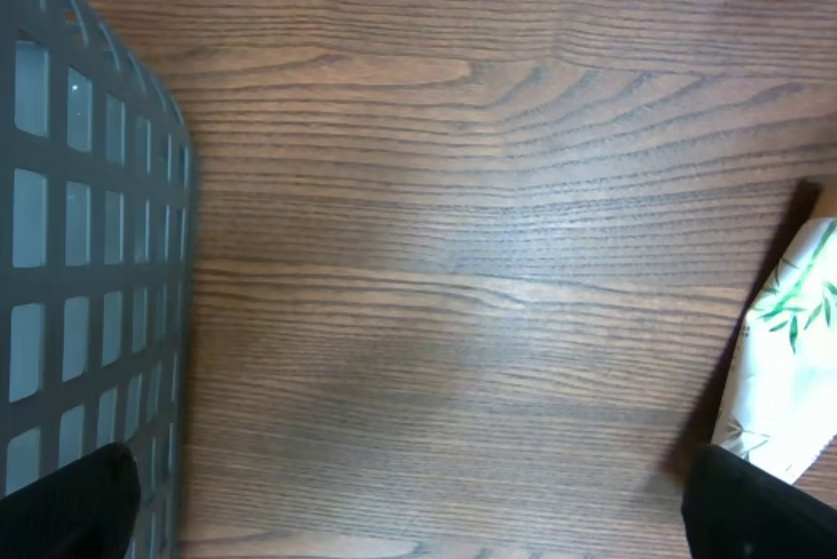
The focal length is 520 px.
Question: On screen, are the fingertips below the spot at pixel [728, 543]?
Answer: No.

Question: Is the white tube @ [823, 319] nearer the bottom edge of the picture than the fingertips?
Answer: No.

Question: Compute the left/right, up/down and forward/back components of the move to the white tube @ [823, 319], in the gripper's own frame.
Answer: Right by 22.0 centimeters, then down by 5.9 centimeters, then forward by 16.3 centimeters.

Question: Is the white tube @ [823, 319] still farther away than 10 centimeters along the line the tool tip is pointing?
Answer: Yes.

